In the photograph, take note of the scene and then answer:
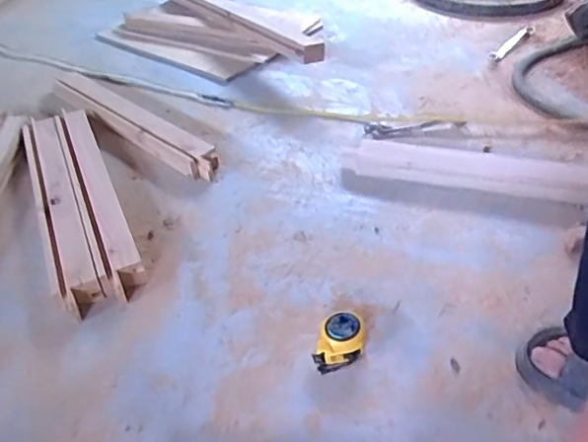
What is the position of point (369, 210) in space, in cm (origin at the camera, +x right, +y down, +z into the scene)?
(11.8, -1.6, 86.0)

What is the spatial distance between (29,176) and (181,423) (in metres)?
0.560

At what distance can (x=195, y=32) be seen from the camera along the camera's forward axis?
133.3cm

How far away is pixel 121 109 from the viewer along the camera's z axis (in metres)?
1.083

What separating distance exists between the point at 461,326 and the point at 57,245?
545 mm

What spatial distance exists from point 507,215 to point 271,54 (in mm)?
662

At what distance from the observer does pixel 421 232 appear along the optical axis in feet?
2.728

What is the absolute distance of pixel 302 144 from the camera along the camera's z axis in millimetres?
1026

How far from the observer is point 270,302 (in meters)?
0.731

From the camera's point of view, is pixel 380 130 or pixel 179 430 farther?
pixel 380 130

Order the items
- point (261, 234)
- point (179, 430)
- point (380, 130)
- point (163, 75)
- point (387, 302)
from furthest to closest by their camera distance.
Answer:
point (163, 75) → point (380, 130) → point (261, 234) → point (387, 302) → point (179, 430)

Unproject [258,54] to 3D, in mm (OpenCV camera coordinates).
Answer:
(-80, -381, 1264)

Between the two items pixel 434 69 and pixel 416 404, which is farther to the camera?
pixel 434 69

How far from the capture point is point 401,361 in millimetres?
651

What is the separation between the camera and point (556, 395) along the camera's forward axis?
588mm

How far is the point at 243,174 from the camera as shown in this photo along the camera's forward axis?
95.3 centimetres

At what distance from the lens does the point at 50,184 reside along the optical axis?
2.888 ft

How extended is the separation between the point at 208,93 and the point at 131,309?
0.591m

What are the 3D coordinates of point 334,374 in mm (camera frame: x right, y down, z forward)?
(47, 178, 639)

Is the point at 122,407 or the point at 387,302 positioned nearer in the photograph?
the point at 122,407

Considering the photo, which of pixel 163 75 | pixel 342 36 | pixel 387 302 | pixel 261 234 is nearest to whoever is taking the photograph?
pixel 387 302

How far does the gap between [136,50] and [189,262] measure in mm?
748

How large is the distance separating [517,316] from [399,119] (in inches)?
19.60
